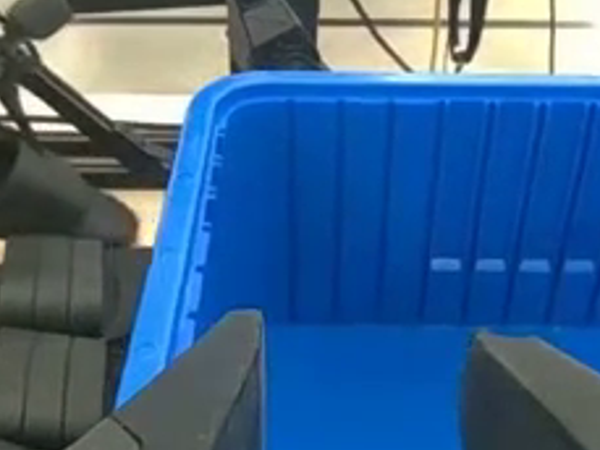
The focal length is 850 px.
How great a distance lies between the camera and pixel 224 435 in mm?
72

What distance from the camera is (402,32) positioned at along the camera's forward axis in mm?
2968

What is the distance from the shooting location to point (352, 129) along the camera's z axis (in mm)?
555

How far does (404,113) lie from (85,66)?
7.900 feet

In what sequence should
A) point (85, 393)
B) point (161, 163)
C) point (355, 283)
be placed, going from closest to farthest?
point (85, 393), point (355, 283), point (161, 163)

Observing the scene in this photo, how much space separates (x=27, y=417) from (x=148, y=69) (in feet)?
7.753

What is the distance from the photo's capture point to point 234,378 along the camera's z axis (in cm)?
8.3

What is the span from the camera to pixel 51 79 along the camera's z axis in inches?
28.62

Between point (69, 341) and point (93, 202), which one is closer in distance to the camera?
point (69, 341)

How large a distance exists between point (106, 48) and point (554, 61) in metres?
1.514

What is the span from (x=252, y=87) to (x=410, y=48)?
2413mm

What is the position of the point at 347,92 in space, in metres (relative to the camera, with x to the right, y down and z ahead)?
(0.030, -0.085, 0.542)

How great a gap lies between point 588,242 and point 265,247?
0.748 feet

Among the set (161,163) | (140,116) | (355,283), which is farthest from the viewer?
(140,116)

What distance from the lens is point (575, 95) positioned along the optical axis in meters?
0.543

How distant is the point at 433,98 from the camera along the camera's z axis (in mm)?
543

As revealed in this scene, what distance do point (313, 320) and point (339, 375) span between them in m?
0.055

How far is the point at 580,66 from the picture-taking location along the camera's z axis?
2807 millimetres

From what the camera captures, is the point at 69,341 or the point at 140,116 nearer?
the point at 69,341

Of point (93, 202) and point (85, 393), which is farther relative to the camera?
point (93, 202)

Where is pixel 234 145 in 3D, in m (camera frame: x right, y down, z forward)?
(-0.041, -0.050, 0.527)

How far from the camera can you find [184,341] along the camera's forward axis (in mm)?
370

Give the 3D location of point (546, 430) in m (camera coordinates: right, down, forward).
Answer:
(0.022, 0.018, 0.078)
